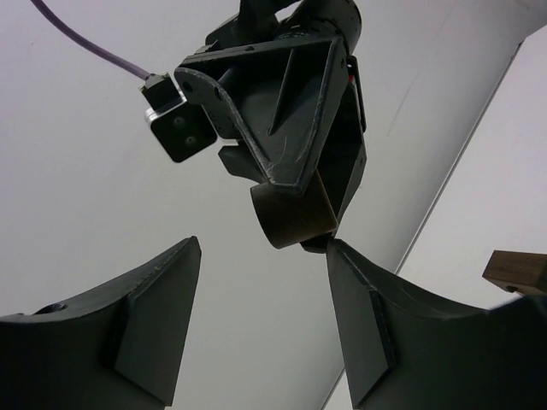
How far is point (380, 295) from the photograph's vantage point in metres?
0.082

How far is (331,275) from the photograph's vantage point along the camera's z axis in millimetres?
142

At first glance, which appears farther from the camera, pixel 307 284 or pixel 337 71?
pixel 307 284

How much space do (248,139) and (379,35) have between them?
0.754 m

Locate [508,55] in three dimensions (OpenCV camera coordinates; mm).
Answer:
(554, -357, 791)

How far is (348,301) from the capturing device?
10.9cm

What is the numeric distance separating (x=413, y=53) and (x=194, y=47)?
1.639ft

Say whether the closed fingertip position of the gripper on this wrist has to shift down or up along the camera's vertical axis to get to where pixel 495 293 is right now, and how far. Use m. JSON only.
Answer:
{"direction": "down", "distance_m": 0.094}

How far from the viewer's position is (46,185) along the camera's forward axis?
69.1 cm

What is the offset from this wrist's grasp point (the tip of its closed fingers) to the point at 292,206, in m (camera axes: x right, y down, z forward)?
(0.014, -0.018, -0.006)

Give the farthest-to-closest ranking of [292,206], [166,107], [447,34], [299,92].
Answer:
[447,34], [166,107], [299,92], [292,206]

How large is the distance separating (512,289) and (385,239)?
46.1 centimetres

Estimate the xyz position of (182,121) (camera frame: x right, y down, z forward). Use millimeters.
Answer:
(-71, -63, 251)

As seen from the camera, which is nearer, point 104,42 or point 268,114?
point 268,114

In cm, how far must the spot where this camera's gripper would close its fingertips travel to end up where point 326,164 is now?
7.4

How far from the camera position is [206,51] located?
0.703ft

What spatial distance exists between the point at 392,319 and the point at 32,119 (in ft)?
2.766

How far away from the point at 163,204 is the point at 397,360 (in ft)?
2.306

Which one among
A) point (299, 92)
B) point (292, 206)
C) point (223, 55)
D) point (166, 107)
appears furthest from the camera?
point (166, 107)

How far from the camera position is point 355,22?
0.255 metres

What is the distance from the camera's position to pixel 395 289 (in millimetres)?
87

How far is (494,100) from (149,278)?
32.08 inches

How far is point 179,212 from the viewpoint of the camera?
0.719 m

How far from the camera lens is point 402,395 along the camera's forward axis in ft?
0.229

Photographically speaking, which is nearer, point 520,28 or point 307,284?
point 307,284

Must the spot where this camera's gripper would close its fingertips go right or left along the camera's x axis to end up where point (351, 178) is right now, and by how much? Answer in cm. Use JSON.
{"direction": "right", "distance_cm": 4.9}

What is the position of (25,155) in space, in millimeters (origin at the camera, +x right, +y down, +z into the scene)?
(-521, -103, 687)
